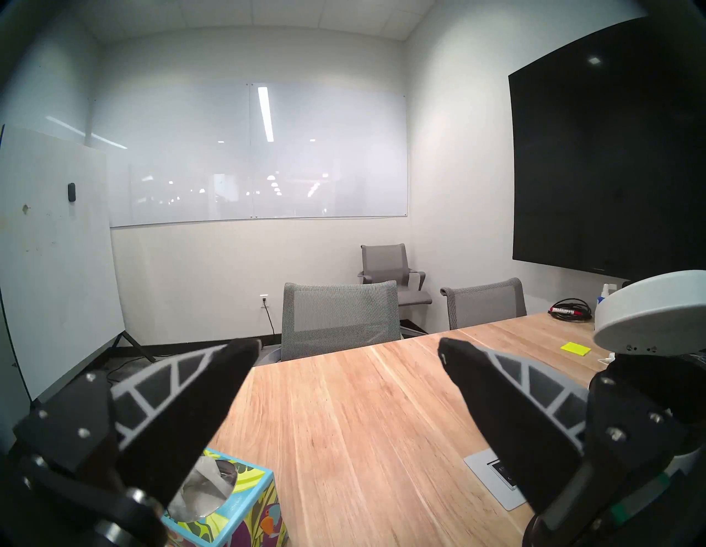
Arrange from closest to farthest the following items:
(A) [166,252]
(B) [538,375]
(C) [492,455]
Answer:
(B) [538,375]
(C) [492,455]
(A) [166,252]

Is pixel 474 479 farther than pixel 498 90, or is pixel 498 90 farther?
pixel 498 90

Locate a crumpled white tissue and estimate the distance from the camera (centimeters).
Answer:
(204, 487), 22.7 centimeters

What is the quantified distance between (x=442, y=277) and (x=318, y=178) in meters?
1.385

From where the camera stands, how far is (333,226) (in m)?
2.464

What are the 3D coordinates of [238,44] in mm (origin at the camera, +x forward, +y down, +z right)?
(2029, -2020, -1008)

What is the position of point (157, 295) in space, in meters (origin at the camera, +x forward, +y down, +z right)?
(2.159, 0.203, -1.688)

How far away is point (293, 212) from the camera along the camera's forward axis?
2357 mm

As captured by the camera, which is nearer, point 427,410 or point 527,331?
point 427,410

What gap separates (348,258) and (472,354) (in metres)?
2.457

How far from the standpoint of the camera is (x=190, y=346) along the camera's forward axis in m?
2.279

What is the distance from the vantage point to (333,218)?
245.4cm

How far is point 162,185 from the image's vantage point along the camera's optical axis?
2051 millimetres

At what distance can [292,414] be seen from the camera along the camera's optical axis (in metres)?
0.545

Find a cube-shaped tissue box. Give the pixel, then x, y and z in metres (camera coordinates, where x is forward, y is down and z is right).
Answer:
(233, 507), at (0.216, 0.228, -0.114)

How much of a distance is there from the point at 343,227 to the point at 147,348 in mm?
2113

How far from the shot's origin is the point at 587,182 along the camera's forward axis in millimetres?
879

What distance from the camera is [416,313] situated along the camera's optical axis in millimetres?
2654

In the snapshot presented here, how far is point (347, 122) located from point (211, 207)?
55.94 inches
